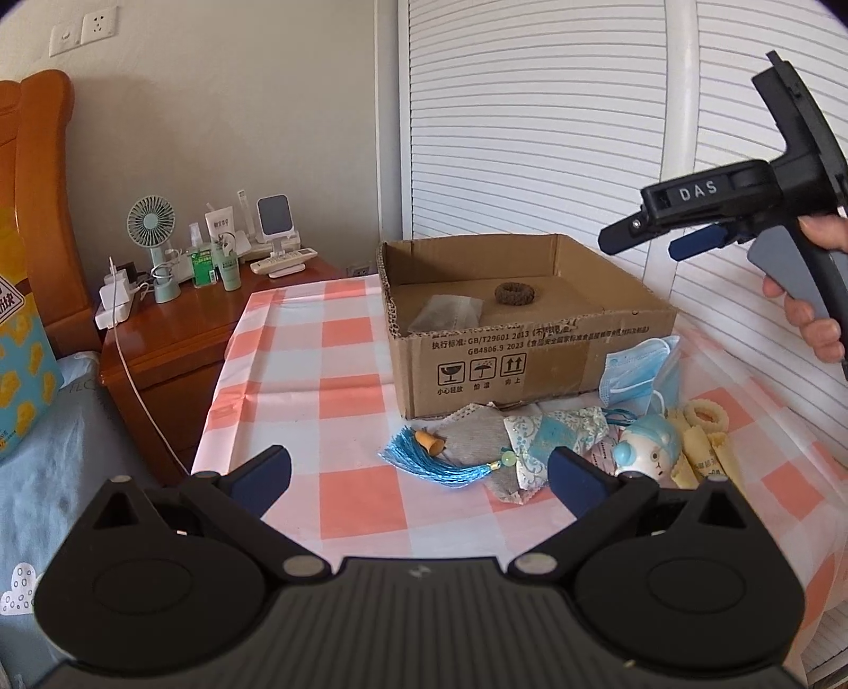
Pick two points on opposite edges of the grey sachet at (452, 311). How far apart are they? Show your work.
Real size ≈ 6.5 cm
Opposite edges: (418, 314), (481, 310)
Size in the image = √((481 − 418)² + (314 − 310)²) = 63 px
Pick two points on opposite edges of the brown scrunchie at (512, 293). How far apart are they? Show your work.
Real size ≈ 4.8 cm
Opposite edges: (494, 294), (535, 294)
Size in the image = 535 − 494 = 41 px
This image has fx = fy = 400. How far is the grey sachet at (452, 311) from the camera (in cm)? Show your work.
Depth = focal length × real size / size in the image = 400 × 6.5 / 63 = 41.3 cm
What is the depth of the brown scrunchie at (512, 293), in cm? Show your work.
Depth = focal length × real size / size in the image = 400 × 4.8 / 41 = 46.8 cm
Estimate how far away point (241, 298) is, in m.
0.646
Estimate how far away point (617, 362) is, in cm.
29.8
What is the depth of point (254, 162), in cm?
82.2
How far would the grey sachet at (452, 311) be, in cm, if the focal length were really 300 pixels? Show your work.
Depth = focal length × real size / size in the image = 300 × 6.5 / 63 = 31.0 cm
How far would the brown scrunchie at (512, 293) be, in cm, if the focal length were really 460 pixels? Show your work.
Depth = focal length × real size / size in the image = 460 × 4.8 / 41 = 53.9 cm
